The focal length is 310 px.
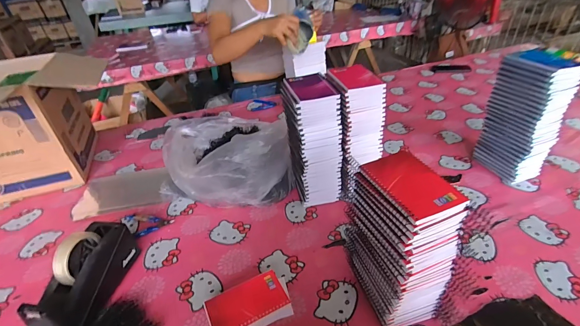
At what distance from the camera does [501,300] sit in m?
0.524

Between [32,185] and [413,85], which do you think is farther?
[413,85]

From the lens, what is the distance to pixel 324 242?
669mm

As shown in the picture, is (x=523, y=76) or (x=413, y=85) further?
(x=413, y=85)

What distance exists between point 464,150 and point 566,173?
24.7 cm

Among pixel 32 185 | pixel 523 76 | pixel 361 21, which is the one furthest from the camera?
pixel 361 21

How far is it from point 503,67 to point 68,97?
1238 mm

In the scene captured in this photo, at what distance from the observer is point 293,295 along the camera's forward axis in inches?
22.50

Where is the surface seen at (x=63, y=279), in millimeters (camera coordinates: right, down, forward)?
(-393, 203, 547)

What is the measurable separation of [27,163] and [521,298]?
1.209m

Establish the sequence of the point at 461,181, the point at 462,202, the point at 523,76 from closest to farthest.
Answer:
the point at 462,202
the point at 523,76
the point at 461,181

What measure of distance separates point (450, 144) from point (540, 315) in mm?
560

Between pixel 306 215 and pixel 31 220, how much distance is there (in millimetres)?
725

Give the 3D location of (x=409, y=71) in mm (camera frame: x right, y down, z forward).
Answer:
(590, -451, 1518)

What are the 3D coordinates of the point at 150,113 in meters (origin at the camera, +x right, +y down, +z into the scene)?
(-1.087, -0.386, 2.488)

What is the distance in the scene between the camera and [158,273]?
0.643 meters

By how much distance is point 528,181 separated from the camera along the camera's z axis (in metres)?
0.771

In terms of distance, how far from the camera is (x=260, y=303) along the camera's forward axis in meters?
0.532

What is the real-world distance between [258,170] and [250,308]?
12.00 inches

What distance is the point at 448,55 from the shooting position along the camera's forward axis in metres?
2.249

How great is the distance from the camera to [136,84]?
2187mm

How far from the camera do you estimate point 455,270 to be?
428 millimetres

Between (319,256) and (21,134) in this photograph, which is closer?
(319,256)
